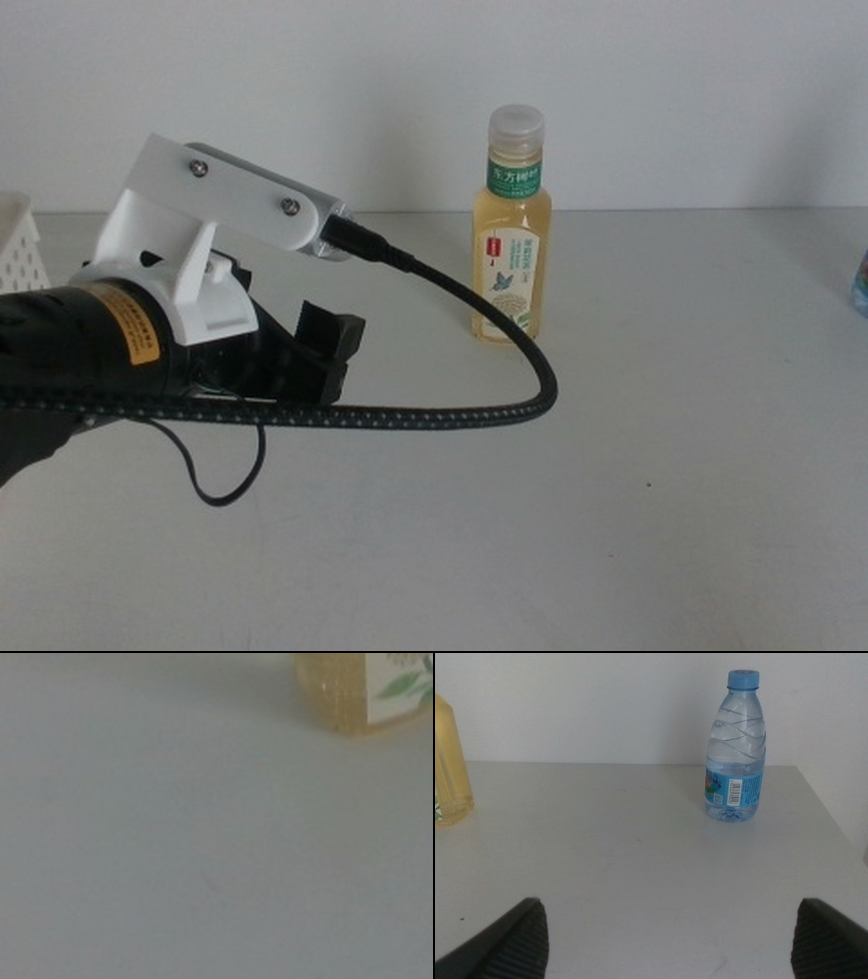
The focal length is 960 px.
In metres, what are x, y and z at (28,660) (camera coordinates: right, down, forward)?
(-0.084, -0.070, 0.433)

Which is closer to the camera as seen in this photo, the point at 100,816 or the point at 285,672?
the point at 100,816

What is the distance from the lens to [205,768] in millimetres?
385

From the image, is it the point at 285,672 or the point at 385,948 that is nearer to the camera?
the point at 385,948

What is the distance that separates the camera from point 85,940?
0.35 metres

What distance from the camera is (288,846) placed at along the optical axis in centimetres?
35.9

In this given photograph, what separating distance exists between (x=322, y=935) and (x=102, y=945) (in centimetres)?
7.8

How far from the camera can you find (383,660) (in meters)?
0.34

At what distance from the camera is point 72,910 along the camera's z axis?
0.35 m

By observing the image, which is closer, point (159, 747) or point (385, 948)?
point (385, 948)

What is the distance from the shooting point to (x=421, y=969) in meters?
0.32

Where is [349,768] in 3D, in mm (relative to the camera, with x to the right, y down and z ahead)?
(53, -19, 376)

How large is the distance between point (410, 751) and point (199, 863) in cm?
9.6

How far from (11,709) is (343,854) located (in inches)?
6.33

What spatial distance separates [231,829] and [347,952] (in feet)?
0.22

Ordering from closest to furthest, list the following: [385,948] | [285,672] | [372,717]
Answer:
[385,948] → [372,717] → [285,672]

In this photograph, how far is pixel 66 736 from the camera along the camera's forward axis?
1.325ft

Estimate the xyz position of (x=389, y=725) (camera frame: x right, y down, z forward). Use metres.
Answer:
(0.070, -0.036, 0.381)

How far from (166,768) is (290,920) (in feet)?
0.28

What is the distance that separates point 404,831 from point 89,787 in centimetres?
12.6

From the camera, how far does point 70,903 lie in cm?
35.6

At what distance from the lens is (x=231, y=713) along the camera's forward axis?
0.40 m

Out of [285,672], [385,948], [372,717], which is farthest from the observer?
[285,672]
